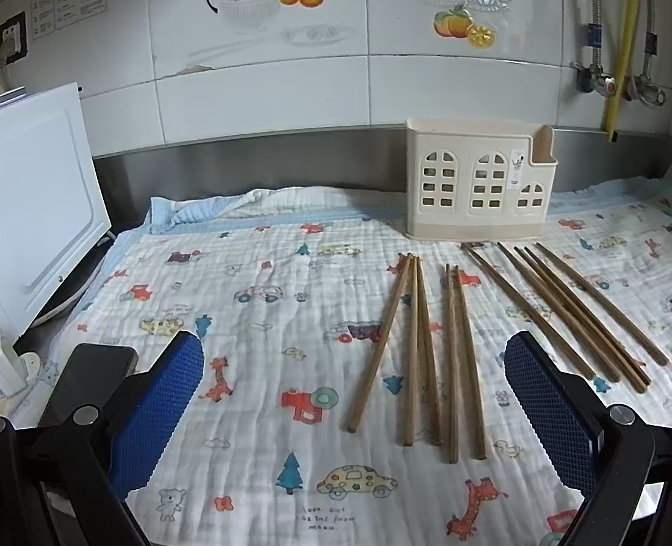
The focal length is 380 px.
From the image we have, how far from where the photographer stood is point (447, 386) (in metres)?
0.283

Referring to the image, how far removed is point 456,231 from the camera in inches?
17.80

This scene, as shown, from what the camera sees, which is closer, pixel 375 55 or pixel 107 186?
pixel 375 55

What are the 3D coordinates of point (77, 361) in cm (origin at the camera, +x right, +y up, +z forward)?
(-25.1, -9.3, 29.7)

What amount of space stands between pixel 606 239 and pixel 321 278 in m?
0.395

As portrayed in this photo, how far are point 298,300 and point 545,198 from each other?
329 millimetres

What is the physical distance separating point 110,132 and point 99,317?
1.106ft

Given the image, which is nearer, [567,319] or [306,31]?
[567,319]

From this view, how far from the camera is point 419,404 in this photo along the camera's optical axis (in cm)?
27.3

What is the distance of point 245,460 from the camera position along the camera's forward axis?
0.238 m

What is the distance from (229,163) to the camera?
0.536 m

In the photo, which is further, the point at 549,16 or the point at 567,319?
the point at 549,16

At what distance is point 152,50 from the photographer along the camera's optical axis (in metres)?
0.446

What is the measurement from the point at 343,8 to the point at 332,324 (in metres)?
0.422

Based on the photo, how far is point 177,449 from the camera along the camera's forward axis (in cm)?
24.2

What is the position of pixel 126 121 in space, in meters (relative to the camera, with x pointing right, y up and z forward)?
(-0.346, 0.234, 0.507)

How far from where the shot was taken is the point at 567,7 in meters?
0.409

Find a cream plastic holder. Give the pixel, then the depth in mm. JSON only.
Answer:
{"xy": [477, 187], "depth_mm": 415}
